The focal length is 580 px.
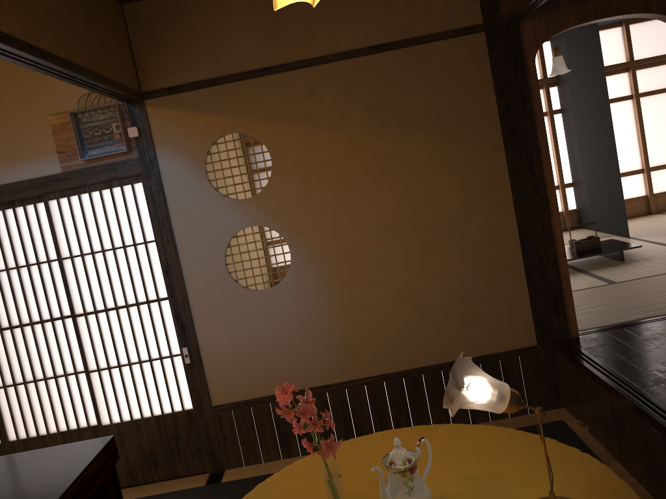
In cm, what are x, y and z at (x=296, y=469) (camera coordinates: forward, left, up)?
(217, 14, -89)

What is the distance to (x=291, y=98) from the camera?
357 cm

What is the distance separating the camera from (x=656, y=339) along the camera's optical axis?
3413mm

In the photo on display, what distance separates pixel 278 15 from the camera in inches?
139

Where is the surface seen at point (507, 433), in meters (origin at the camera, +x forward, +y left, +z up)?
(2.13, -0.65, -0.74)

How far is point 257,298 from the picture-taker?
3.69 metres

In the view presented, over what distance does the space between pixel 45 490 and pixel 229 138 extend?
17.9ft

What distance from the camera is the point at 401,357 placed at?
3722mm

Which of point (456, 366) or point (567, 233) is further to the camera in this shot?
point (567, 233)

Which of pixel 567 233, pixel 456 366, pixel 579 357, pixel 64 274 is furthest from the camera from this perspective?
pixel 567 233

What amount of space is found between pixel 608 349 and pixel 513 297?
2.02 ft

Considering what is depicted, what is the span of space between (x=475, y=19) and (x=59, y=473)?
3.19 metres

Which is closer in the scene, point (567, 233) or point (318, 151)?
point (318, 151)

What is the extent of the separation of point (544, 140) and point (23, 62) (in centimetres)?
286

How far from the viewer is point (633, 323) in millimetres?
3763

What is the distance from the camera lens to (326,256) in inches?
144

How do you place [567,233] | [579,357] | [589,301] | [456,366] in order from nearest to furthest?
[579,357]
[589,301]
[456,366]
[567,233]

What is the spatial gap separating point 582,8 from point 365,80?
1.39 meters

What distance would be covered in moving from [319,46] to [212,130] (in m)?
0.84

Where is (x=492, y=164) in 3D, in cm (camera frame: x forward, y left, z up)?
(360, -99, 43)

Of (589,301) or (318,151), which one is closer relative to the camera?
(318,151)

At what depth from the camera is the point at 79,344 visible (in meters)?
3.75

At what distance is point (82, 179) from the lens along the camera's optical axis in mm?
3623
